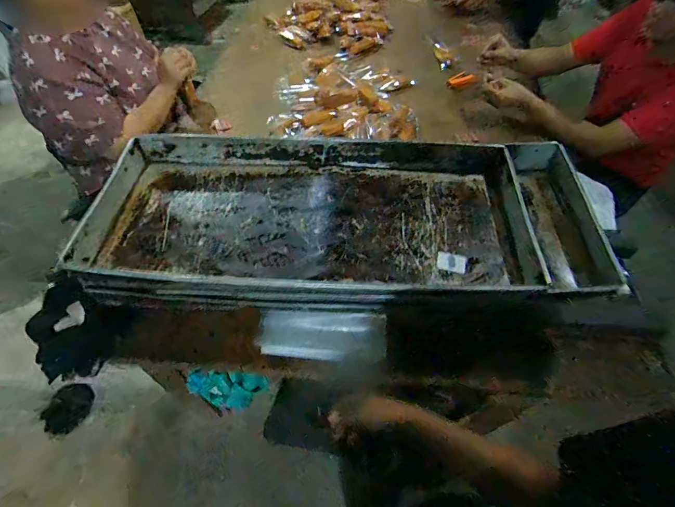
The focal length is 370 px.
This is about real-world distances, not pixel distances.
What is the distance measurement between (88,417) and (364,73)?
1.593 meters

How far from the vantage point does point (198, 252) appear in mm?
703

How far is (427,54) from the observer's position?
4.445ft

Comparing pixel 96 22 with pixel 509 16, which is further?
pixel 509 16

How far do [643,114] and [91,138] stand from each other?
1499mm

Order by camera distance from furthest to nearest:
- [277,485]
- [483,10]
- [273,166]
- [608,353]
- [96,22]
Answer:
[483,10], [277,485], [96,22], [273,166], [608,353]

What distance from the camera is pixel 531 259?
2.104 ft

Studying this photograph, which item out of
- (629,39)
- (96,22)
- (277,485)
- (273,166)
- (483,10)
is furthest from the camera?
(483,10)

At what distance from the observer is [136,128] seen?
3.680 feet

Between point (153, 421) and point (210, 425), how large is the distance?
21.9 cm

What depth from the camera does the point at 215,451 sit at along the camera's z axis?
1.319 meters

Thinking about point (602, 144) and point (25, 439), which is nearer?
point (602, 144)

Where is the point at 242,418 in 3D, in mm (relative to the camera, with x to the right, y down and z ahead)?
(-348, 605, 1340)

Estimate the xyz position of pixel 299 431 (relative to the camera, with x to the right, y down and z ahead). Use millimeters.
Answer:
(-137, 636, 1309)

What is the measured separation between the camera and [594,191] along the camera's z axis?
3.193ft

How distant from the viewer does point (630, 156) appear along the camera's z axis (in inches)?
43.57

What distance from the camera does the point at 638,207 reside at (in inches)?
45.98

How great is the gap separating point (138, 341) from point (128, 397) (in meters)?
0.842

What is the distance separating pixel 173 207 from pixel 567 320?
814 mm

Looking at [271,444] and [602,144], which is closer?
[602,144]

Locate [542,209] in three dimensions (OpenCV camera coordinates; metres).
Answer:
(0.422, -0.090, 0.753)

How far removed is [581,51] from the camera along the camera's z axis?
48.28 inches

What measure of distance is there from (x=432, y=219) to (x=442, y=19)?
127.6 centimetres
